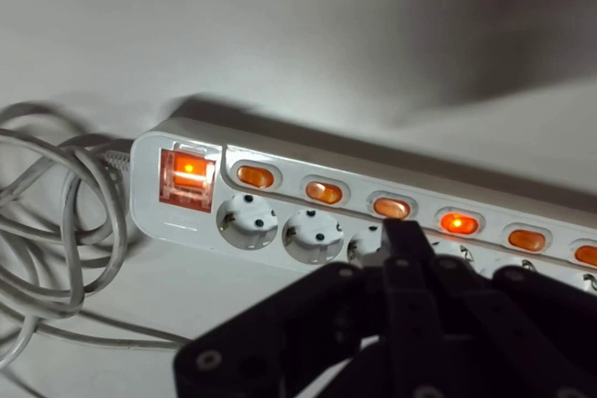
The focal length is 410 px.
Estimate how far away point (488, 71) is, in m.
0.24
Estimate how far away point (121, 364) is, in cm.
36.4
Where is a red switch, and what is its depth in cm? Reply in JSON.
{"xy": [187, 178], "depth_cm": 24.5}
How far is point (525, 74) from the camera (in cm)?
24.0
